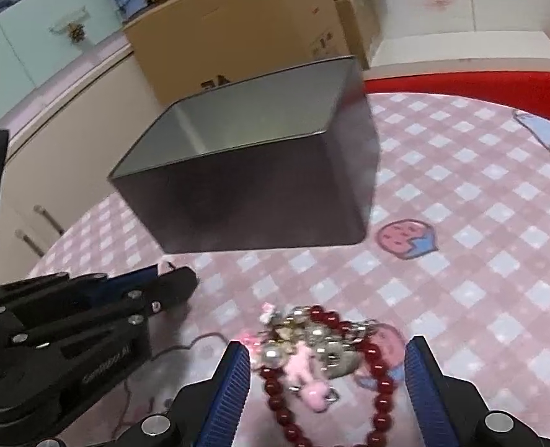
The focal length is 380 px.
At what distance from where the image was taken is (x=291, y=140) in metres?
0.16

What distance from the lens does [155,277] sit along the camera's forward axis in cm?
19.9

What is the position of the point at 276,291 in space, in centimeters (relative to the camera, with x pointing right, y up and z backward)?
(0.0, -3.5, -19.7)

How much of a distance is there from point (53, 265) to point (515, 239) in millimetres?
372

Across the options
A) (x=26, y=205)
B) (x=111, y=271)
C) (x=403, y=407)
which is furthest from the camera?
(x=26, y=205)

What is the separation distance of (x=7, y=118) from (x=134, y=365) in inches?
35.52

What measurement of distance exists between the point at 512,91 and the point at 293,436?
3.916ft

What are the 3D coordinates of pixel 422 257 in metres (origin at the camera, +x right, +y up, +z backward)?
(0.071, -0.016, -0.176)

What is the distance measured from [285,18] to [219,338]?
0.74 metres

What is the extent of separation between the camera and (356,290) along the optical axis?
178 millimetres

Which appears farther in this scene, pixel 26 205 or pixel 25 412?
pixel 26 205

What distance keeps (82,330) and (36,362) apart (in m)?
0.03

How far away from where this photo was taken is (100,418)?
0.18 metres

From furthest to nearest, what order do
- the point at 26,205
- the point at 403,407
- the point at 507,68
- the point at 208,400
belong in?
the point at 507,68
the point at 26,205
the point at 403,407
the point at 208,400

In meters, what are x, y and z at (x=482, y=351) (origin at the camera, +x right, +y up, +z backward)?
(0.082, -0.050, -0.130)

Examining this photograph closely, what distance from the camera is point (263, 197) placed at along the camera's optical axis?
0.19 metres

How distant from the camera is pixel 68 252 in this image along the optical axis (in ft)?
1.08

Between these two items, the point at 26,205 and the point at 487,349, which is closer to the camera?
the point at 487,349

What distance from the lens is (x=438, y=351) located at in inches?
5.47

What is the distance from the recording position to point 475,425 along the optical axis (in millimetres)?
67

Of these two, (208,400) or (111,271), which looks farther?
(111,271)

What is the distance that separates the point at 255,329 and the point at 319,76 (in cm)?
15.0

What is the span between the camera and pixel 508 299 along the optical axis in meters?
0.14
